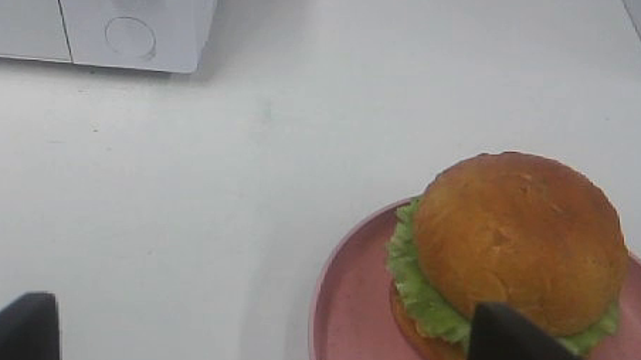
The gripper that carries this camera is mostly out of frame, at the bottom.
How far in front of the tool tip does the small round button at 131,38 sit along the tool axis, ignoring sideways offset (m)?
approximately 0.394 m
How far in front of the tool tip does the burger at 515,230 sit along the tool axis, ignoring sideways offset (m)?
approximately 0.178 m
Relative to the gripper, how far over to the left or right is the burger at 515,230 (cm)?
11.1 cm right
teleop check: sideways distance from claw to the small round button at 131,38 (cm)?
9.0 cm left
